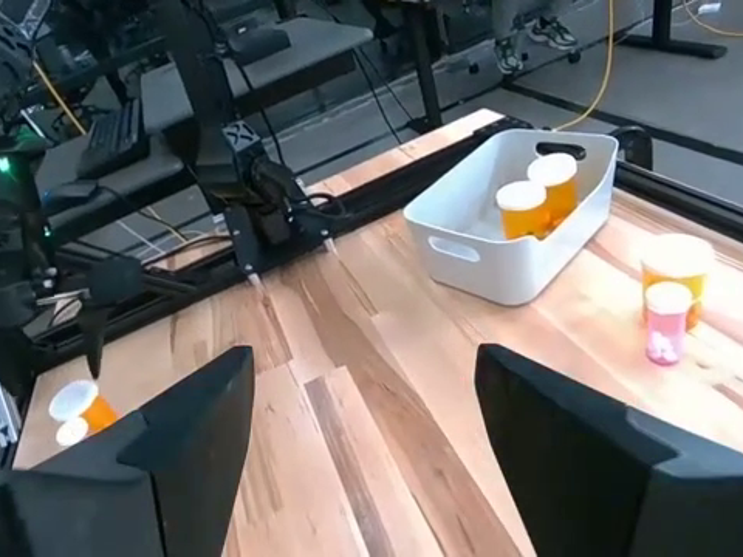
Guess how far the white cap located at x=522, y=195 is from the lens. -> It's 48.9 cm away.
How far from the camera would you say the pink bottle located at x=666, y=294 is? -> It's about 35.0 cm away.
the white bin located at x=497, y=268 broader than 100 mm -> yes
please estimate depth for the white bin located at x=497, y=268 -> 44.4 cm or so.
